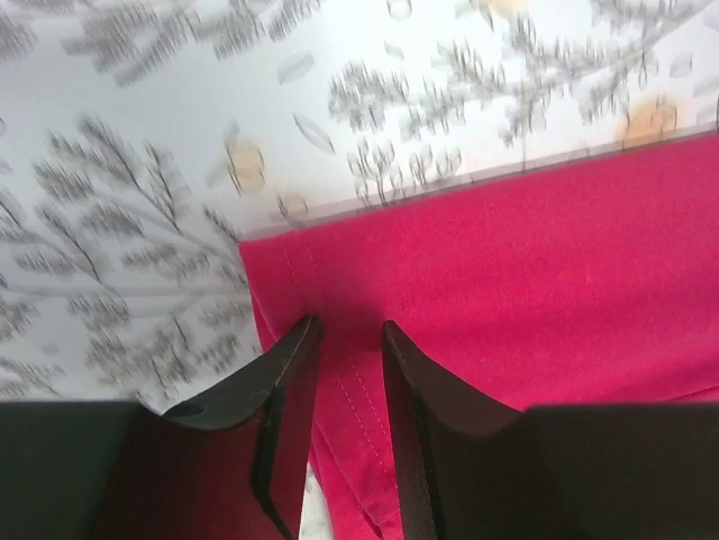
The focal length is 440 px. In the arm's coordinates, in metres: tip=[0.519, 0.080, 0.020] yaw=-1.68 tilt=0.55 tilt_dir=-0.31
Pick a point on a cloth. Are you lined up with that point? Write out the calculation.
Cloth: at (560, 286)
Spot straight below the gripper: (346, 325)
Gap right in the picture ≈ 0.076 m
Gap up in the picture ≈ 0.011 m
Picture right, in the arm's axes = (cos(yaw), sin(yaw)) = (cos(-1.68), sin(-1.68)) = (-0.109, -0.994)
Picture up, in the arm's axes = (-sin(yaw), cos(yaw)) = (0.994, -0.109)
Move = gap right × picture right + gap up × picture up = 0.076 × (-0.109, -0.994) + 0.011 × (0.994, -0.109) = (0.003, -0.077) m
Goal = tip + move = (0.519, 0.080) + (0.003, -0.077) = (0.522, 0.003) m
Distance to move = √(0.003² + (-0.077)²) = 0.077 m
Lined up (within 0.02 m)? 0.077 ≥ 0.02, so no
